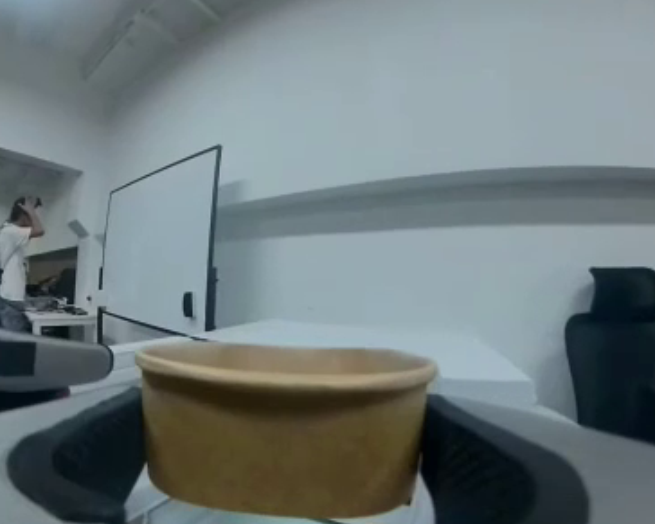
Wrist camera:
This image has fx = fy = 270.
The tan paper food container at [285, 425] appears at a camera distance of 6 cm.
Looking at the spot at [161, 83] and the spot at [220, 323], the camera sits closer to the spot at [220, 323].
The estimated depth of the spot at [412, 69] from the camera is 98 cm.
